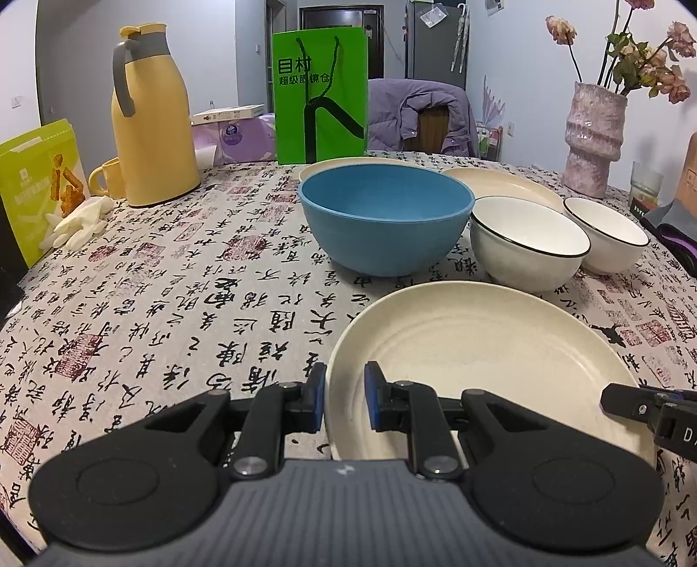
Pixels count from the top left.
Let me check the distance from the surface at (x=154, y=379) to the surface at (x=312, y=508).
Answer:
About 185 millimetres.
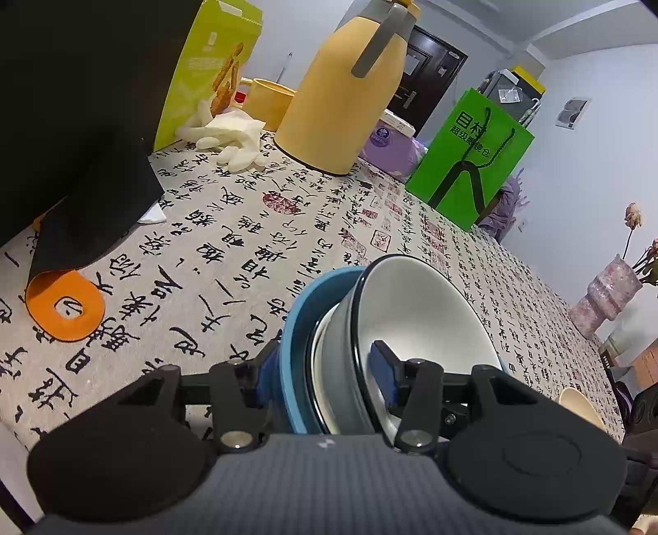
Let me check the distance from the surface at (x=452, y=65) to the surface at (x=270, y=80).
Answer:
About 2989 millimetres.
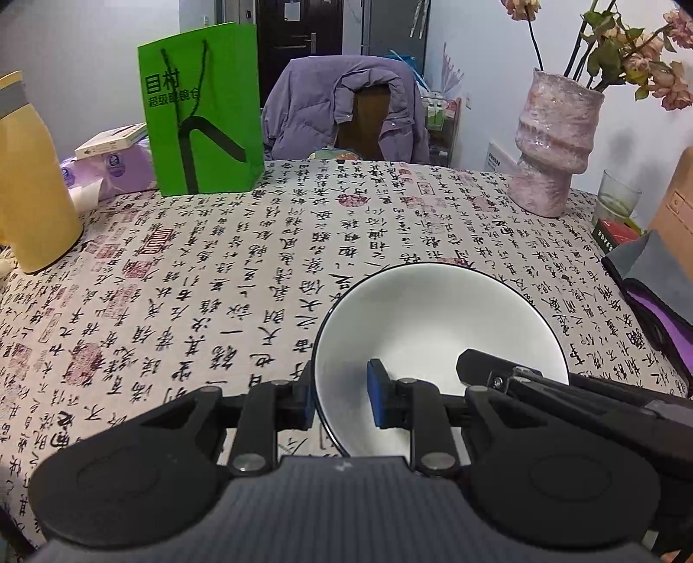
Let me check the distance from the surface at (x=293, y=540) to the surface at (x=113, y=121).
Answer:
About 3273 millimetres.
